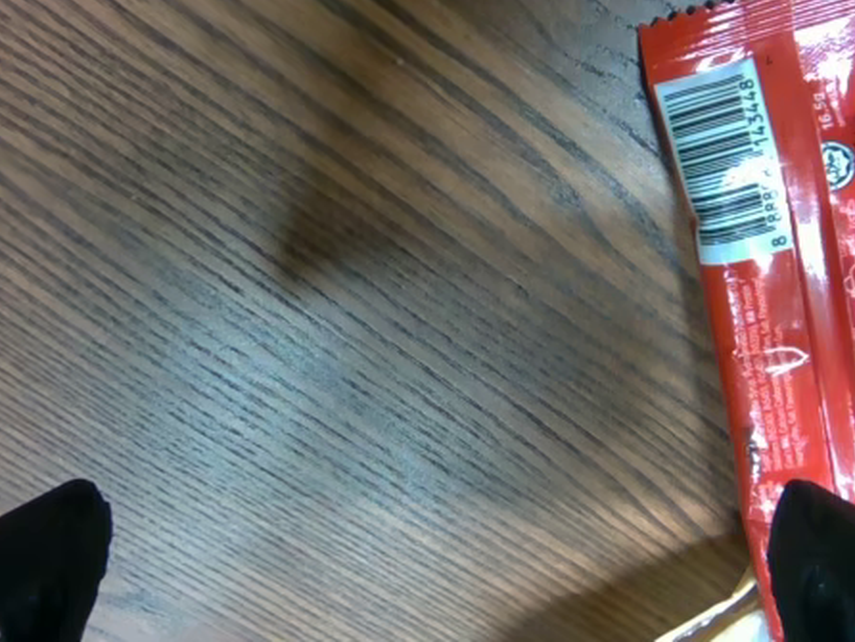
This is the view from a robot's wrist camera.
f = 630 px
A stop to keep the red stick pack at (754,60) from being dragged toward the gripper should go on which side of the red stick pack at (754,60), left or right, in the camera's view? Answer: Left
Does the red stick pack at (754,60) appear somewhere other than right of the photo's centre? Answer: No
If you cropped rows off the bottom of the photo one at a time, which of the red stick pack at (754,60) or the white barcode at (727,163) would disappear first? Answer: The white barcode
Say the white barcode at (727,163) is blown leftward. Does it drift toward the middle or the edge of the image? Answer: The middle
